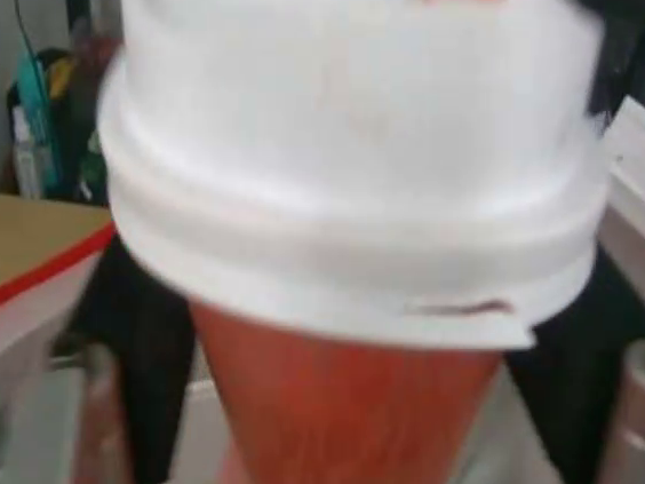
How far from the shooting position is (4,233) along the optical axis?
618mm

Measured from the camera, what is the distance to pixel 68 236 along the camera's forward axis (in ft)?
2.092

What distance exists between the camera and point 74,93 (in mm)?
1035

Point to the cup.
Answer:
(340, 437)

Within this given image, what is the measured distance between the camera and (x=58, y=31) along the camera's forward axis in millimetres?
1147

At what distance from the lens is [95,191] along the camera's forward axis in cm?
97.7
